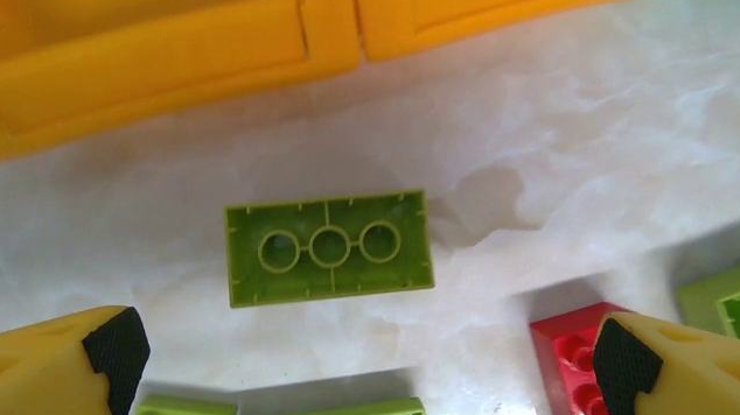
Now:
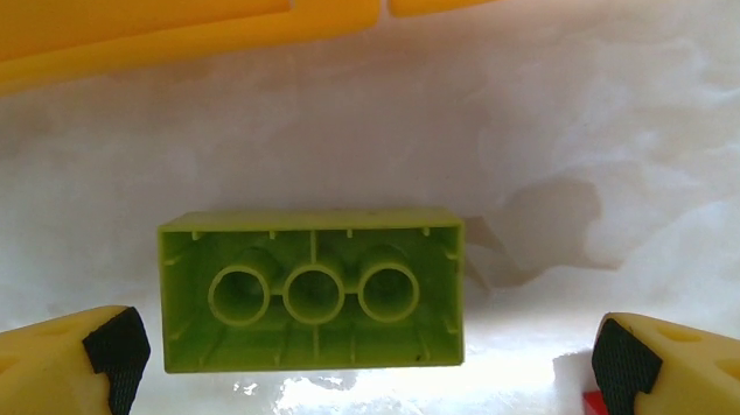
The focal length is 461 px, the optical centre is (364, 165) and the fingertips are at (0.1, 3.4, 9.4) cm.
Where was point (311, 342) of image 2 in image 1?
[329, 280]
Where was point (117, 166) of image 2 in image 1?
[182, 178]
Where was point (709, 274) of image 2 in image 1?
[605, 227]
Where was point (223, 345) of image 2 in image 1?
[269, 287]
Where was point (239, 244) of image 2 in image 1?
[277, 217]
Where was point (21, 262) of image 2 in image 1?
[113, 253]
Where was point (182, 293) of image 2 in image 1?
[240, 253]
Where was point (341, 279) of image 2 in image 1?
[347, 234]
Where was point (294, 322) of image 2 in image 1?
[317, 268]
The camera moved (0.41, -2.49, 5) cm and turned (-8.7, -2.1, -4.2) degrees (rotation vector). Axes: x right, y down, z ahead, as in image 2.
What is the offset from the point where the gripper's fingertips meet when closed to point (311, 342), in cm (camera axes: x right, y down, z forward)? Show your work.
Same point in image 1: (329, 280)
Lens distortion: small
Corrected for the turn = (329, 280) rotated by (8.7, 2.1, 4.2) degrees = (341, 206)
Shift in y = 206 - 342 = -136 px
Pixels from centre = 206 - 165 = 41 px
Depth = (focal length * move down - pixels from centre * move ahead) / shift = (461 * (-2.49) - 41 * 5) / (-136) = (-1147.89 - 205) / (-136) = -1352.89 / (-136) = 9.9 cm
Right of the camera = (x - centre x) * depth / focal length = (311 - 364) * 9.9 / 461 = -1.1 cm
Down from the camera = (y - centre y) * depth / focal length = (342 - 165) * 9.9 / 461 = 3.8 cm
From the fingertips = (right, down, depth) - fingertips = (-1.1, 3.8, 9.9) - (0.1, 3.4, 9.4) = (-1.2, 0.4, 0.5) cm
Between the fingers? yes
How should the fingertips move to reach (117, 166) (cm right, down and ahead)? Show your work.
Same point in image 1: (182, 178)
Lens distortion: small
Corrected for the turn = (182, 178) rotated by (8.7, 2.1, 4.2) degrees = (202, 95)
Shift in x = 202 - 117 = 85 px
Pixels from centre = 202 - 364 = -162 px
Depth = (focal length * move right - pixels from centre * move ahead) / shift = (461 * 0.41 - (-162) * 5) / 85 = (189.01 - (-810)) / 85 = 999.01 / 85 = 11.8 cm
Right of the camera = (x - centre x) * depth / focal length = (117 - 364) * 11.8 / 461 = -6.3 cm
Down from the camera = (y - centre y) * depth / focal length = (166 - 165) * 11.8 / 461 = 0.0 cm
From the fingertips = (right, down, depth) - fingertips = (-6.3, 0.0, 11.8) - (0.1, 3.4, 9.4) = (-6.4, -3.4, 2.4) cm
Between the fingers? no
